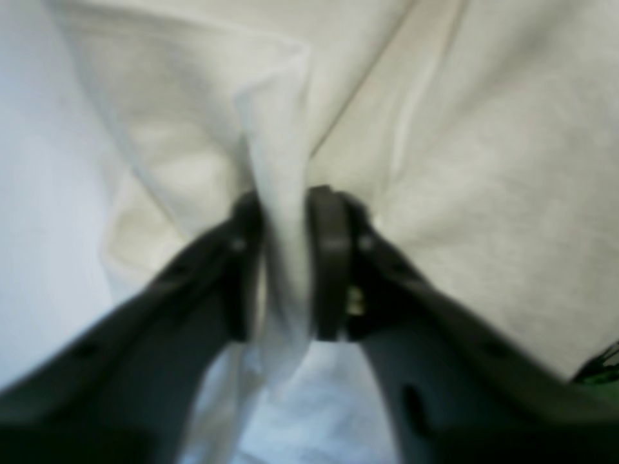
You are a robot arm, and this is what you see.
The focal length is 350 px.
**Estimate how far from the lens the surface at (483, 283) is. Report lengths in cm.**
13.4

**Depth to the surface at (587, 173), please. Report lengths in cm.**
12.7

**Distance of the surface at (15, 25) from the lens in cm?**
9.9

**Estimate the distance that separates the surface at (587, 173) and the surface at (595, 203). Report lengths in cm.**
1.2

